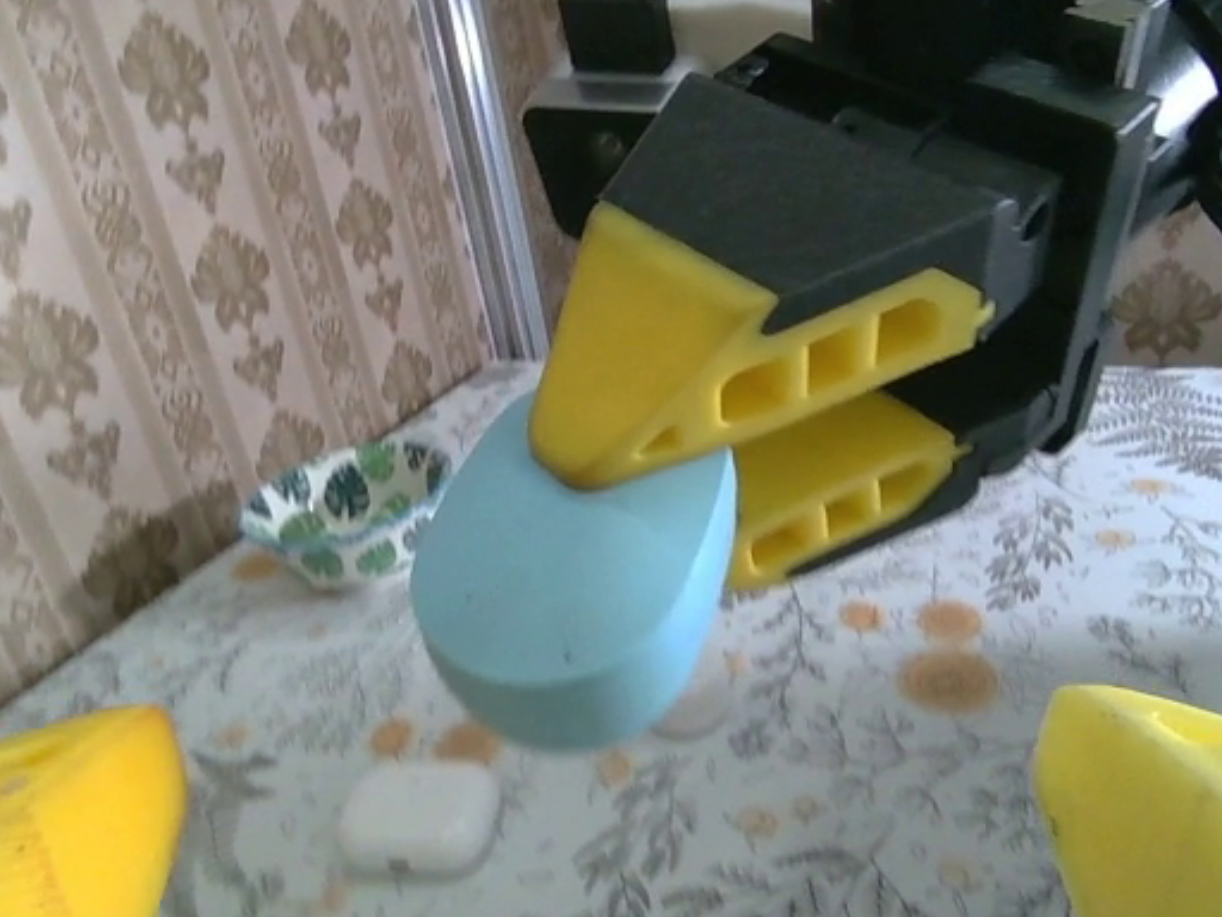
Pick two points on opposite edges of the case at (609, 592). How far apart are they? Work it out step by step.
Physical size ≈ 4.2 cm
Edges: (421, 538), (712, 622)
Size in the image = √((712 - 421)² + (622 - 538)²) = 303 px
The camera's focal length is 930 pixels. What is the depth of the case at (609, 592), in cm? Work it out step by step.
Distance = focal length × physical size / size in the image = 930 × 4.2 / 303 = 12.9 cm
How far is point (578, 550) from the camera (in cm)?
12.3
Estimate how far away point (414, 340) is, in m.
0.80
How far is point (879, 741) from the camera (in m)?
0.36
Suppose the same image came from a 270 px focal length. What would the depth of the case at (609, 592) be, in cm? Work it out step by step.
Distance = focal length × physical size / size in the image = 270 × 4.2 / 303 = 3.7 cm
